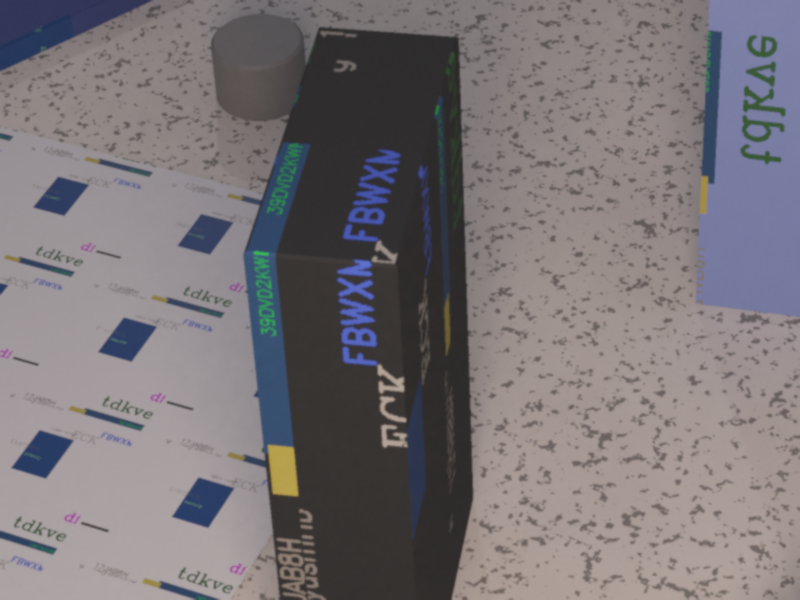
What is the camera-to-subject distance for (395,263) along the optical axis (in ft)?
2.062

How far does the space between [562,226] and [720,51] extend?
0.400 ft

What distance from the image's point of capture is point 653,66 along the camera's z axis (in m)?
0.970

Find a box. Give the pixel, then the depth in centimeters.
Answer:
(366, 323), 64.2 centimeters

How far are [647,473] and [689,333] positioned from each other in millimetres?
65

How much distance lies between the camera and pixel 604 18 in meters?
0.993

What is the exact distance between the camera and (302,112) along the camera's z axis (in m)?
0.673

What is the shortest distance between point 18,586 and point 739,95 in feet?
0.867

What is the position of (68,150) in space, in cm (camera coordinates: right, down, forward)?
(-11.8, -5.3, 94.7)

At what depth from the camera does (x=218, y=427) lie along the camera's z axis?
839mm

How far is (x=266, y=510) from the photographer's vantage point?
812 mm

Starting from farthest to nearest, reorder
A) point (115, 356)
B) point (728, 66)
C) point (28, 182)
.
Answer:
1. point (28, 182)
2. point (115, 356)
3. point (728, 66)

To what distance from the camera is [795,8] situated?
786 mm

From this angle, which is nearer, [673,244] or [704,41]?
[673,244]

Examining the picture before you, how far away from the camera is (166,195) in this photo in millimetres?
926

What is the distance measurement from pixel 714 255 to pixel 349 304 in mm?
247

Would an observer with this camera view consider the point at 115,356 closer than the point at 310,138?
No

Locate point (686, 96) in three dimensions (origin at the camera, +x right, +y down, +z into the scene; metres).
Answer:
(0.103, -0.073, 0.956)
